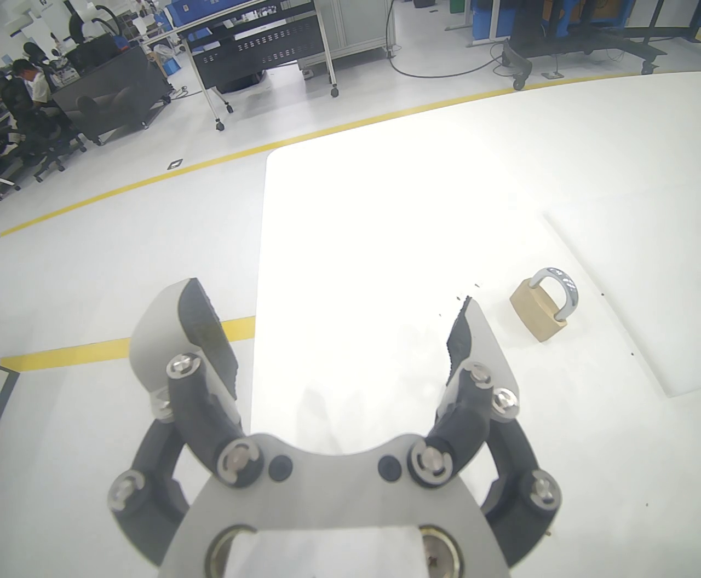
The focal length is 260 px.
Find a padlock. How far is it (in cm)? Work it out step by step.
Location: (534, 306)
Edges: (530, 278), (566, 325)
Apparent span = √((566 - 530)² + (325 - 278)²) = 59 px
Physical span ≈ 4.7 cm
Depth = focal length × physical span / apparent span = 260 × 4.7 / 59 = 20.7 cm
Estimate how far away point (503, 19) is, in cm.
212.8
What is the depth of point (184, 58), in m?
4.767
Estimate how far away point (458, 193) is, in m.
0.314
